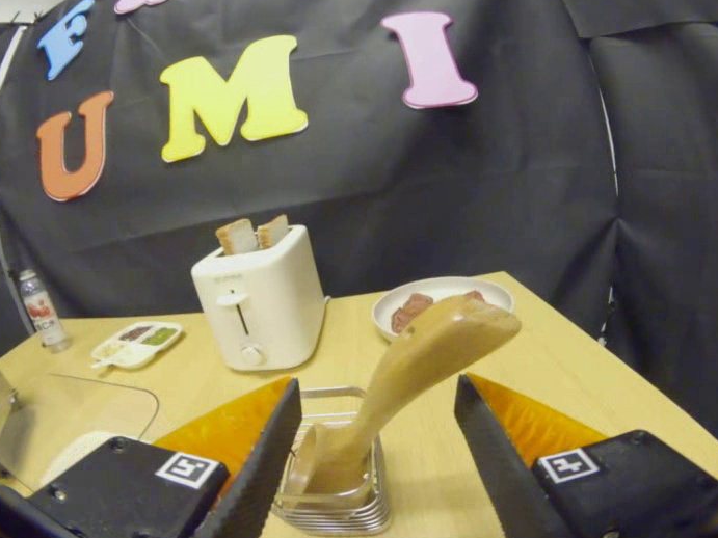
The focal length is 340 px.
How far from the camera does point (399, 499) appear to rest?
190 mm

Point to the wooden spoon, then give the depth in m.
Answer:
(393,381), 0.119 m

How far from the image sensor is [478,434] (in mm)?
108

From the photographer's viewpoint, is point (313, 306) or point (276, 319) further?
point (313, 306)

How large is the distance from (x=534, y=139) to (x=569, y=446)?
2.461 feet

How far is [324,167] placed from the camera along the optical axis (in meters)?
0.641

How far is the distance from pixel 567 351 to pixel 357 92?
2.120ft

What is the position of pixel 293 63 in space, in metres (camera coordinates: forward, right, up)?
(0.589, -0.149, 0.507)

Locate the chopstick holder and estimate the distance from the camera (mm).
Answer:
(336, 480), 151 mm

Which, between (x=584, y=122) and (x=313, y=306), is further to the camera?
(x=584, y=122)

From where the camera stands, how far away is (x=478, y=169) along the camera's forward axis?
25.35 inches

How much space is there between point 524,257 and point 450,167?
0.959ft

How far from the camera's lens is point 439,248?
692 mm

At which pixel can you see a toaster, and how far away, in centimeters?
(260, 308), 37.3 centimeters

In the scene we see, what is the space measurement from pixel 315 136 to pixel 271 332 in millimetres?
461

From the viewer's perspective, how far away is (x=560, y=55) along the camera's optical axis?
549 millimetres

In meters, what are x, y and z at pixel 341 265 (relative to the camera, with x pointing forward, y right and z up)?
(0.695, -0.037, 0.008)

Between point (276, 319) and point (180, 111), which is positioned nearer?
point (276, 319)

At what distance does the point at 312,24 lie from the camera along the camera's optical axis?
0.566m

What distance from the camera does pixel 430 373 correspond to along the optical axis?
0.367 feet
